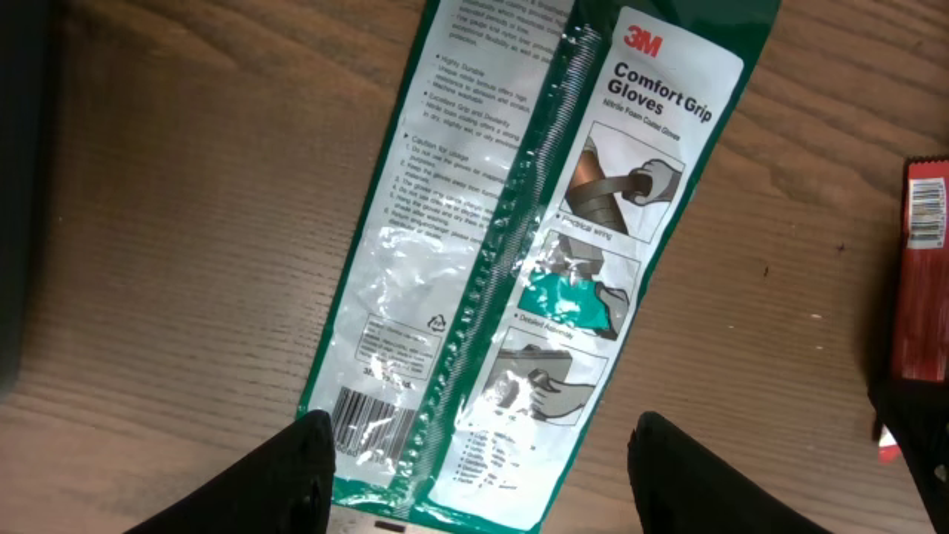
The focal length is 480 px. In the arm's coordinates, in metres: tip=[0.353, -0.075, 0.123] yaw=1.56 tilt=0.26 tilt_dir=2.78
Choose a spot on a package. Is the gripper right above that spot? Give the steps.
Package: pixel (568, 98)
Going straight down, the gripper lands at: (451, 284)
Gap right in the picture: about 0.047 m
Gap up in the picture: about 0.080 m
Picture right, in the arm's axes = (cos(yaw), sin(yaw)) = (cos(1.56), sin(1.56)) = (0.011, 1.000)
Picture up, in the arm's axes = (-sin(yaw), cos(yaw)) = (-1.000, 0.011)
Move = gap right * picture right + gap up * picture up = 0.047 * (0.011, 1.000) + 0.080 * (-1.000, 0.011) = (-0.079, 0.048) m
New position = tip + move = (0.353, -0.075) + (-0.079, 0.048) = (0.274, -0.027) m
Distance to move = sqrt((-0.079)^2 + 0.048^2) = 0.092 m
Lined up (within 0.02 m)? 0.092 >= 0.02, so no
